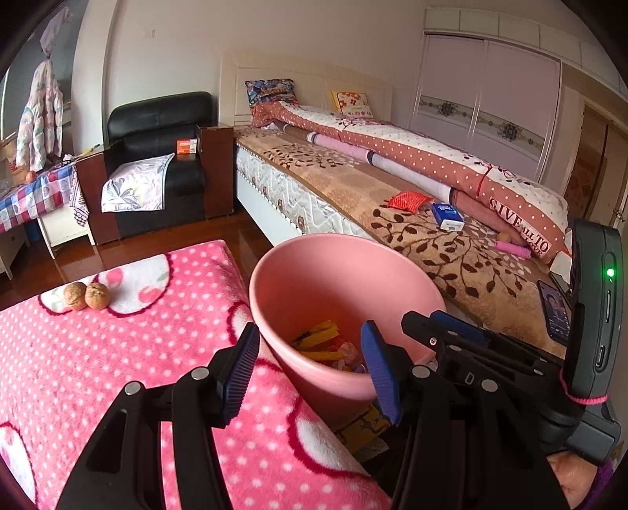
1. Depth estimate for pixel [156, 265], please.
Pixel [156, 265] sits about 27.8 centimeters away.
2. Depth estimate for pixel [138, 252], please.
Pixel [138, 252] sits about 104.2 centimeters away.
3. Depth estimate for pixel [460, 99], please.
Pixel [460, 99] sits about 182.4 centimeters away.
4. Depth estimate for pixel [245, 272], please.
Pixel [245, 272] sits about 105.3 centimeters away.
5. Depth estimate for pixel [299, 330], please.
Pixel [299, 330] sits about 41.3 centimeters away.
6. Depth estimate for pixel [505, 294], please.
Pixel [505, 294] sits about 30.5 centimeters away.
